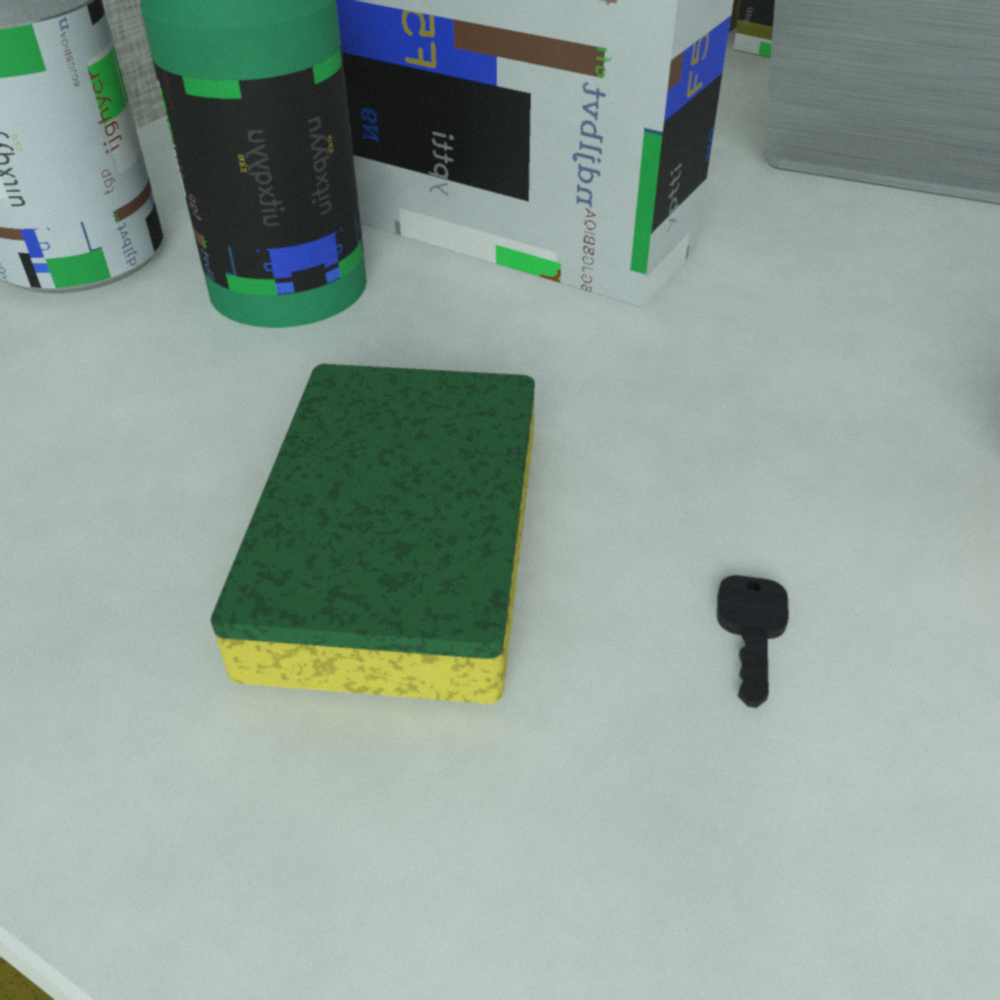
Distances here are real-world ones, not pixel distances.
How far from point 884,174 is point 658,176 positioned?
176 millimetres

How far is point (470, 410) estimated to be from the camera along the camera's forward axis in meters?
0.305

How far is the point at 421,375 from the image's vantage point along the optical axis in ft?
1.047

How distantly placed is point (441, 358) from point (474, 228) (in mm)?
79

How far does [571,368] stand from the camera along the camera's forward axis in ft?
1.202

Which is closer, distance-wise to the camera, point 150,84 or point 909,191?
point 909,191

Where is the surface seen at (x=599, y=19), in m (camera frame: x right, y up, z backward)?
(0.034, 0.166, -0.334)

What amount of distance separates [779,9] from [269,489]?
0.290 metres

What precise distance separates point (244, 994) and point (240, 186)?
26.3cm

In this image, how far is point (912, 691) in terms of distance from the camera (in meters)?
0.258

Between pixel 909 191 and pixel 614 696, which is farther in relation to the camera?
pixel 909 191

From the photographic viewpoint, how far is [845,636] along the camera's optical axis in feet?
0.891

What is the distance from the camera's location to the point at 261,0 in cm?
31.1

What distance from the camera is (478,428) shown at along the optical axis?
11.76 inches

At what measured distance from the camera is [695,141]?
0.381m

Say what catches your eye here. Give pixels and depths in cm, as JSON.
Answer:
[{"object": "key", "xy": [754, 628], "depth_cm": 26.9}]

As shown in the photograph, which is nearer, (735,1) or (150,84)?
(735,1)

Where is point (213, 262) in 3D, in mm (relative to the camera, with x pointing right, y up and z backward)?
(-111, 92, -376)
